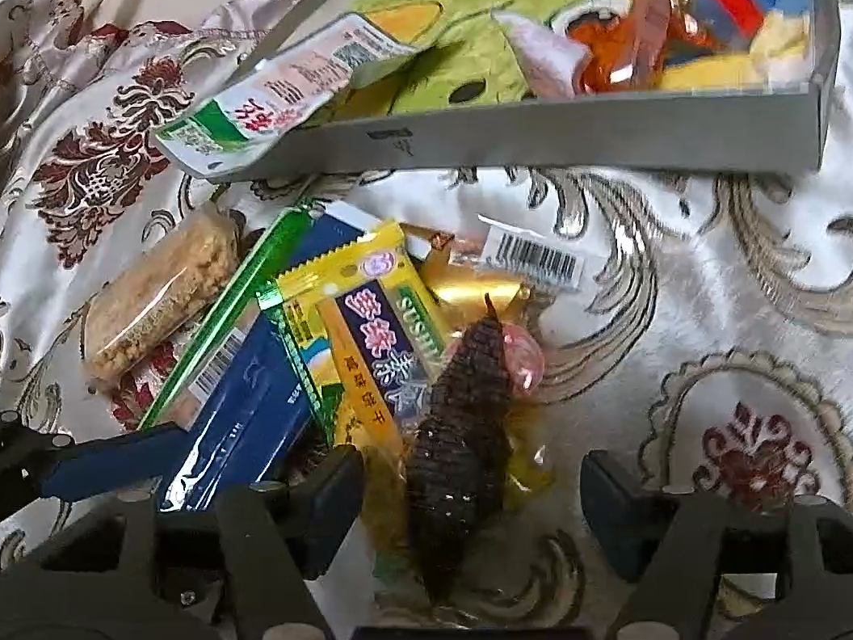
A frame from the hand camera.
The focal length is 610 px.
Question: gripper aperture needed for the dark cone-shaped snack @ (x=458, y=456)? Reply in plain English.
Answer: The physical width of the dark cone-shaped snack @ (x=458, y=456) comes out to 2.6 centimetres.

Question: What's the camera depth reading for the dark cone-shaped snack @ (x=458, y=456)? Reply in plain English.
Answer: From where the picture was taken, the dark cone-shaped snack @ (x=458, y=456) is about 16.1 centimetres away.

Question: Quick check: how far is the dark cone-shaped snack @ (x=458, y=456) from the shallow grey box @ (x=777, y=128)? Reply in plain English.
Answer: In the real scene, the dark cone-shaped snack @ (x=458, y=456) and the shallow grey box @ (x=777, y=128) are separated by 13.7 centimetres, point to point.

